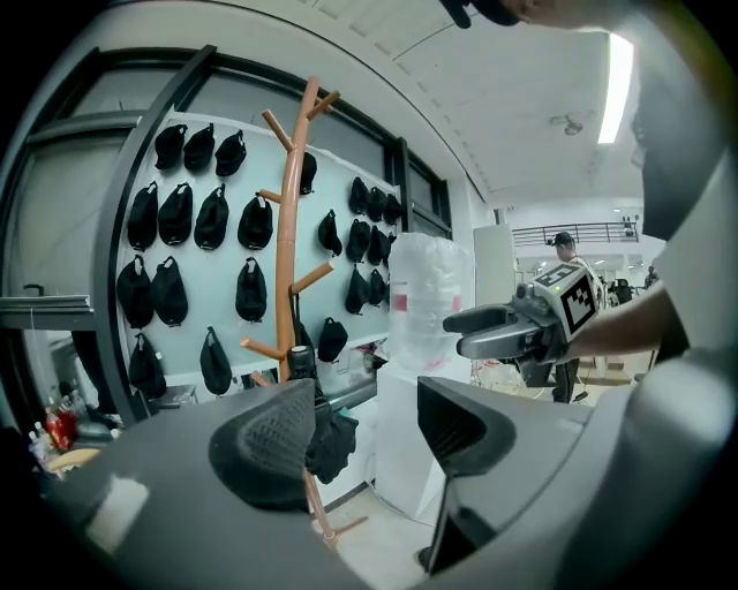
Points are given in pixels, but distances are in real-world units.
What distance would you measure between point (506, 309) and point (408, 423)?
56.0 centimetres

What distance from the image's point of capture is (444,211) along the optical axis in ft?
6.592

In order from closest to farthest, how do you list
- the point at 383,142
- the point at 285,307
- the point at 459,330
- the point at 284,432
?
the point at 284,432 → the point at 459,330 → the point at 285,307 → the point at 383,142

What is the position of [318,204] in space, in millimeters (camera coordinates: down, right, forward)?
(-511, -284, 909)

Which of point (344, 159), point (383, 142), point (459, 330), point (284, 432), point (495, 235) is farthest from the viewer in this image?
point (495, 235)

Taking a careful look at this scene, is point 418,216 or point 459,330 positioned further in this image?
point 418,216

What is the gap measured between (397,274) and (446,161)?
78.68 inches

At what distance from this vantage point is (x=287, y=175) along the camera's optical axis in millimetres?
273

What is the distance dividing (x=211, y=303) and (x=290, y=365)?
636mm

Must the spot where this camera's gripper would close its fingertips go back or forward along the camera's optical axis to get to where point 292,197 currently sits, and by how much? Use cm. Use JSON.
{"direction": "forward", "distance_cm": 16.9}

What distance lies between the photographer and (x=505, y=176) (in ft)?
6.731

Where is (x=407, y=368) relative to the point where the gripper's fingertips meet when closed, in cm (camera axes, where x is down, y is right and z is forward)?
(22.0, 13.5, 49.5)

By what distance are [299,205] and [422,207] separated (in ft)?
3.733

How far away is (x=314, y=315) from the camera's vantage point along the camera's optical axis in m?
0.920

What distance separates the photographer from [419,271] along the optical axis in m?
0.550

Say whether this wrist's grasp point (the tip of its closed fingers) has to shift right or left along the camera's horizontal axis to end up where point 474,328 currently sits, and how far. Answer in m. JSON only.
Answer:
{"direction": "right", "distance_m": 0.154}

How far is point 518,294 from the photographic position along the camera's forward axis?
20.3 centimetres

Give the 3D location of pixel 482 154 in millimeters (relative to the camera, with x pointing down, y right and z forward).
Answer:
(-1874, 1527, 1718)

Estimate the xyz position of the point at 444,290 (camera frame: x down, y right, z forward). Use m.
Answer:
(-0.010, 0.241, 0.528)

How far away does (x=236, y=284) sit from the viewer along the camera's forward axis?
0.659 metres

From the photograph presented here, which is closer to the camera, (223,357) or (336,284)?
(223,357)

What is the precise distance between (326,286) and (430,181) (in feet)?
6.570

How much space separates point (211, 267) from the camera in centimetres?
58.2

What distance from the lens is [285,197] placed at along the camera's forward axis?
27.4 cm

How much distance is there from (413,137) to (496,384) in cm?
236.8

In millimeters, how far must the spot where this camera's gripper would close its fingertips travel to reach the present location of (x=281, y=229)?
281

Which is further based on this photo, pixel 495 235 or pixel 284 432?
pixel 495 235
